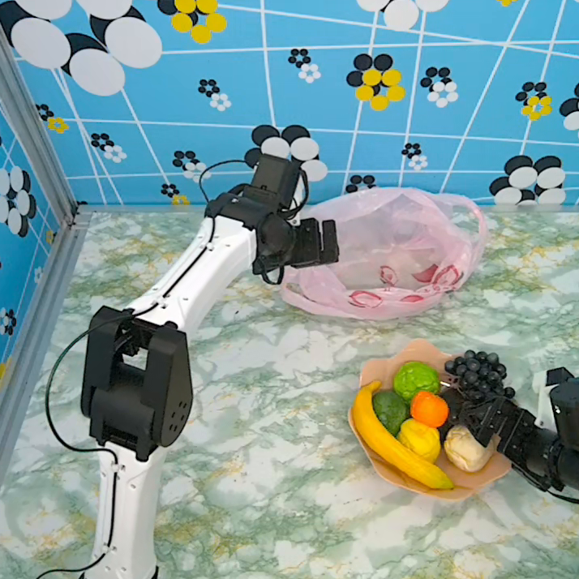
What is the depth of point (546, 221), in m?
1.203
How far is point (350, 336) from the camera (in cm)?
104.1
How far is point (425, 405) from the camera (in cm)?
85.3
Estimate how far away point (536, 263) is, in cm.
113.9
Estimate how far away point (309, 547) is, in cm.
82.2
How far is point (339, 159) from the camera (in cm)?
118.5
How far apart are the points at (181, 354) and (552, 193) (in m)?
0.953
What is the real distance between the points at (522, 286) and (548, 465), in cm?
45.2
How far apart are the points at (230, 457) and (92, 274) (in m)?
0.457
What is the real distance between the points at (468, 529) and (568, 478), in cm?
20.6
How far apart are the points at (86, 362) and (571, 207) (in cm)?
106.2
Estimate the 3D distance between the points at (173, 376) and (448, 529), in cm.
50.2
